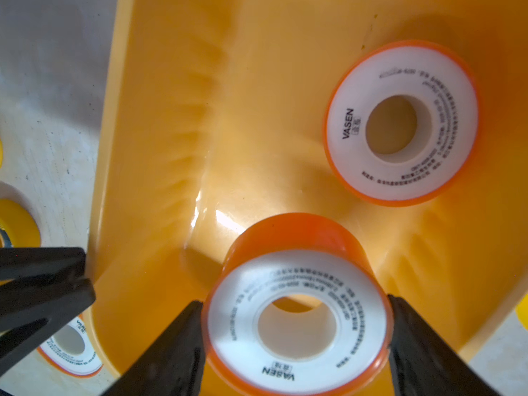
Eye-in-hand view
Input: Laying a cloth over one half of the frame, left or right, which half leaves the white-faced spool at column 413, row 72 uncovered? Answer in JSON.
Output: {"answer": "left"}
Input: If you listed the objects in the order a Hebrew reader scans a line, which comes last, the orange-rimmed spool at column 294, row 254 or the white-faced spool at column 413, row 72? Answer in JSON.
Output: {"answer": "the orange-rimmed spool"}
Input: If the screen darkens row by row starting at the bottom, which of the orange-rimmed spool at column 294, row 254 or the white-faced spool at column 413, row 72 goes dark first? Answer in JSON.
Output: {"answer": "the orange-rimmed spool"}
